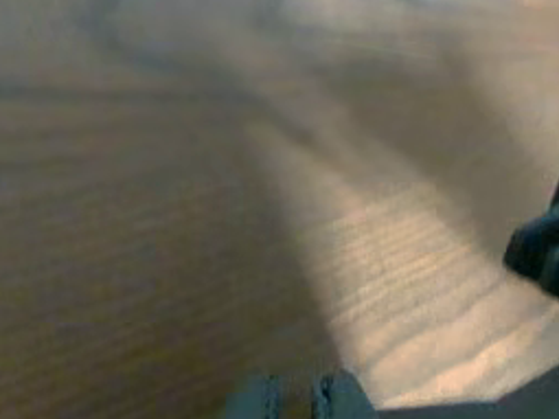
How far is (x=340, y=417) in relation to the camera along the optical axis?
80mm

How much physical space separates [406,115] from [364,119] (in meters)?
0.043

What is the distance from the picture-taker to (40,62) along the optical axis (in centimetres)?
29.2

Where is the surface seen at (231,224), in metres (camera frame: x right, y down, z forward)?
(-0.022, 0.007, 0.338)

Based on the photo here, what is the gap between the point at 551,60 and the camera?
608mm

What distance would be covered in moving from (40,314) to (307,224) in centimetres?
14.8

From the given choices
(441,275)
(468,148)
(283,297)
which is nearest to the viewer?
(283,297)

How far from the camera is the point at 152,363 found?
0.296 meters

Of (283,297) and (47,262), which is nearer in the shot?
(47,262)

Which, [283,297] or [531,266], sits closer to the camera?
[531,266]

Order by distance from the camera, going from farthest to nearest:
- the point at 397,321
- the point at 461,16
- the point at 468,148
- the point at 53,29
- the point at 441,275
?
the point at 461,16
the point at 468,148
the point at 441,275
the point at 397,321
the point at 53,29

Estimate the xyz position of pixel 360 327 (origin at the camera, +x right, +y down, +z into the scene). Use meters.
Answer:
(0.043, 0.062, 0.379)

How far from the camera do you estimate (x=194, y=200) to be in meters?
0.327

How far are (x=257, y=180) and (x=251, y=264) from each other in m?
0.043

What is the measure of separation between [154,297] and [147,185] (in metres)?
0.048

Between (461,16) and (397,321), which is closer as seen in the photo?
(397,321)

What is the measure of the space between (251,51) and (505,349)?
0.251m

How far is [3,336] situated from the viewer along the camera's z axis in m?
0.260

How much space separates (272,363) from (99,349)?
87 mm

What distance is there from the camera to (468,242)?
46.0cm

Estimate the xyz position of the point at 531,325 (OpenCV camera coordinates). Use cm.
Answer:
(17.2, 7.9, 48.5)

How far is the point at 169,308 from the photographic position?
30.7 cm

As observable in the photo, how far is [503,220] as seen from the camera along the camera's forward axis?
49.4 cm
